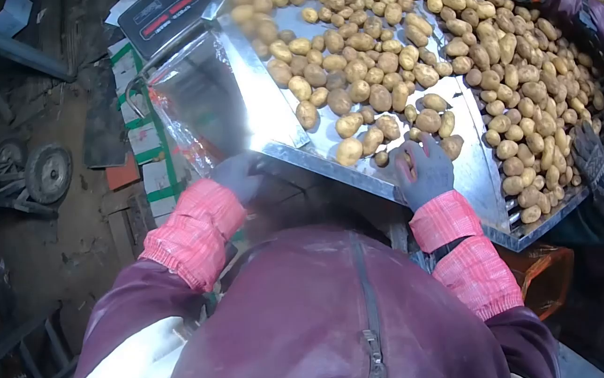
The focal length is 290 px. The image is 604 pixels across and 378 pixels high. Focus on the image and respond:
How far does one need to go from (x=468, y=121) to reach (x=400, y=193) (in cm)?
22.8

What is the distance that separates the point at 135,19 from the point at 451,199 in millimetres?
1134

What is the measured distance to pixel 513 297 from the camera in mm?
277

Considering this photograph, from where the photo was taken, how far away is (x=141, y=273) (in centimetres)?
29.3

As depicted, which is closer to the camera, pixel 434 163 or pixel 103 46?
pixel 434 163

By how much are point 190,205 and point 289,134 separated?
20.5 centimetres

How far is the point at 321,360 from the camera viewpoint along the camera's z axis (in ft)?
0.47

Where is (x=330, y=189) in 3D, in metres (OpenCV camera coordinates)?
(0.112, 0.003, 1.131)

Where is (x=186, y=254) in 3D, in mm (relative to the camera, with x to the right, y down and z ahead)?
(-151, 88, 353)

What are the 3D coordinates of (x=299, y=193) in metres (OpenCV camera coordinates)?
(-0.012, 0.017, 1.181)

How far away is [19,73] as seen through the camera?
48.56 inches

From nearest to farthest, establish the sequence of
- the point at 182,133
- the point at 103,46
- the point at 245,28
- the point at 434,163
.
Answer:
the point at 434,163 < the point at 245,28 < the point at 182,133 < the point at 103,46

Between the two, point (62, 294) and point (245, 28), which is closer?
point (245, 28)

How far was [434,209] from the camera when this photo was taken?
39.5 cm

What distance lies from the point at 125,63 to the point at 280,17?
46.45 inches

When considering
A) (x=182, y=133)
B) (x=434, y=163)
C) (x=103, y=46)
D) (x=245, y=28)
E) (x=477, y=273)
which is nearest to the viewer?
(x=477, y=273)

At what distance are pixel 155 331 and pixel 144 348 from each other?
2.6 cm

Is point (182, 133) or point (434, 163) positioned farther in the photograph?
point (182, 133)

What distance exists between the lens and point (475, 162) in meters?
0.50

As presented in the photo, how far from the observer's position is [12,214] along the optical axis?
1.22 meters

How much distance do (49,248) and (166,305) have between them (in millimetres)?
1731

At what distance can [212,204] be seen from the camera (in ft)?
1.37

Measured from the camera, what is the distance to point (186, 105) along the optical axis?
1.15 meters
